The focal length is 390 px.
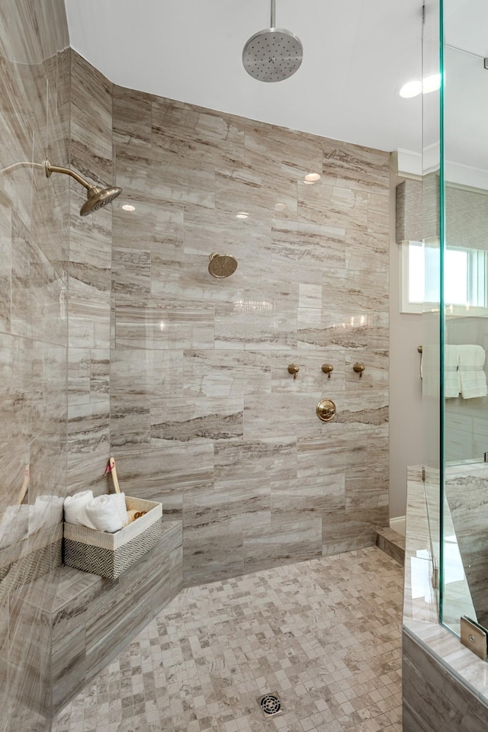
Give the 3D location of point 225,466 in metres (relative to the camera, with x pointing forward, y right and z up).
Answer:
(2.11, -0.10, -0.55)

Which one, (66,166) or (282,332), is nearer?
(66,166)

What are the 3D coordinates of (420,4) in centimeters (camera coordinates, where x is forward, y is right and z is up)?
(145, 66, 136)

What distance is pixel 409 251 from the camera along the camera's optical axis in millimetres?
2525

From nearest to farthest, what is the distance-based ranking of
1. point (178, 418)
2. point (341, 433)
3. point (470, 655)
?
point (470, 655) < point (178, 418) < point (341, 433)

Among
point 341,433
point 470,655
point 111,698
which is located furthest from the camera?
point 341,433

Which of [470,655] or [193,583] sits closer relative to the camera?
[470,655]

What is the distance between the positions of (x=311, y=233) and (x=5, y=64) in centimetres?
179

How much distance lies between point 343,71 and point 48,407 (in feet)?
6.30

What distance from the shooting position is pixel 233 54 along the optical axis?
169cm

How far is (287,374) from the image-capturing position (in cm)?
224

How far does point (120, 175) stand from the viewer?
1.89 meters

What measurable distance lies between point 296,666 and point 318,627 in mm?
240

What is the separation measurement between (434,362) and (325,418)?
1.21m

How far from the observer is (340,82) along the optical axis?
185cm

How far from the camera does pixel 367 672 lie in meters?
1.48

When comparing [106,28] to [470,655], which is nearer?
[470,655]

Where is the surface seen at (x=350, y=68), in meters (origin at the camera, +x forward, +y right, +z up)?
(1.76, 0.48, 1.35)

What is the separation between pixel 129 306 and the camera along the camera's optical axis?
6.28 feet

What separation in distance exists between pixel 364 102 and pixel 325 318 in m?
1.13

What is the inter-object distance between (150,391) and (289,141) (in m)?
1.63

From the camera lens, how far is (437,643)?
0.96 meters

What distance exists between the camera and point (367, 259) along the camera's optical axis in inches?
95.8
